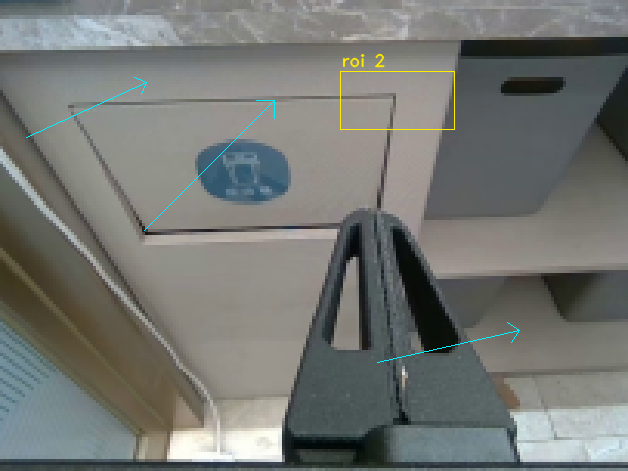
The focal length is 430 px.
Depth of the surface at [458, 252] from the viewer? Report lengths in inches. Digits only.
27.0
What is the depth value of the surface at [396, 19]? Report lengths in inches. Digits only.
12.3
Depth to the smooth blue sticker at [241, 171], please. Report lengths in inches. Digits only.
18.8
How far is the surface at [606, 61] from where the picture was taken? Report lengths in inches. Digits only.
19.3
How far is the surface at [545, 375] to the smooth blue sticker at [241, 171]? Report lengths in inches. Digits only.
36.0
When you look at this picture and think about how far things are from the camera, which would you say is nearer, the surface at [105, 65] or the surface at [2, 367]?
surface at [105, 65]
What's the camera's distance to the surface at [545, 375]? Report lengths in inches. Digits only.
39.0
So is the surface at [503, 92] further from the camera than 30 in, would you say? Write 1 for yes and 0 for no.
0
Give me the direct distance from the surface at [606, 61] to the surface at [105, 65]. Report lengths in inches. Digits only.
21.3
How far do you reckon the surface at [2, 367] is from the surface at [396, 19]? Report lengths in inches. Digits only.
21.4
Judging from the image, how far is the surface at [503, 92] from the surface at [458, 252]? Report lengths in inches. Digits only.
10.3
